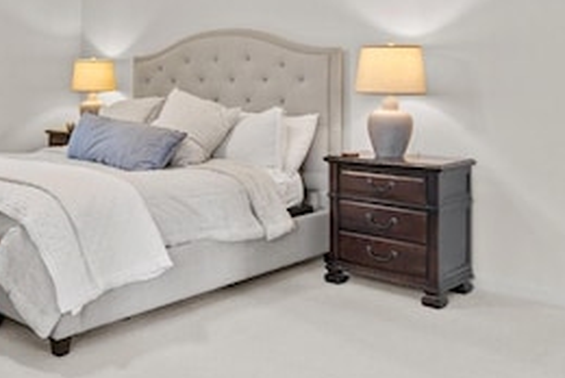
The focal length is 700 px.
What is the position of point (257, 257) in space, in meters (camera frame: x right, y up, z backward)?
(-0.16, -0.38, -4.10)

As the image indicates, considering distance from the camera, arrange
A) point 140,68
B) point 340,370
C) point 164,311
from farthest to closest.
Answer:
point 140,68, point 164,311, point 340,370

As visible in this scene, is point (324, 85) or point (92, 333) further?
point (324, 85)

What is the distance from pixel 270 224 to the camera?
13.4 feet

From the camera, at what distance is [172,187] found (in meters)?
3.63

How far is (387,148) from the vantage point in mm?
4201

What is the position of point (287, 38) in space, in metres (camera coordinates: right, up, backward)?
(0.02, 1.08, -5.00)

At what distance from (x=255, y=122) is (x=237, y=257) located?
3.53ft

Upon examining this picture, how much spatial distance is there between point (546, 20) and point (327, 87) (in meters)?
1.38

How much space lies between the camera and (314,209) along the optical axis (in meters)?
4.75

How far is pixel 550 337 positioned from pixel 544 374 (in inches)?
18.8

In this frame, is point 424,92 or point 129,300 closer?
point 129,300

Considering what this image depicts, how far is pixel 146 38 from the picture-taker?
19.5ft

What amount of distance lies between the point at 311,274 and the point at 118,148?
1.42 m

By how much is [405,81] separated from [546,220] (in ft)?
3.43

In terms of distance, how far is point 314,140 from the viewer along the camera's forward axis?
479 cm

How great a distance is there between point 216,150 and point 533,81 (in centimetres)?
191

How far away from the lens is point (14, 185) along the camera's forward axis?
3261 millimetres

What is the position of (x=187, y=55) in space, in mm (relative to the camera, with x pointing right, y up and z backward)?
(-773, 1085, -5557)

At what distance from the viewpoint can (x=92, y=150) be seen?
4.31 meters

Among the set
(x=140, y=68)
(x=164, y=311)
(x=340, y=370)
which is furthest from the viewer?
(x=140, y=68)

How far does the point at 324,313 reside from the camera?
375 cm

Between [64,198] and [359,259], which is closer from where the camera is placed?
[64,198]
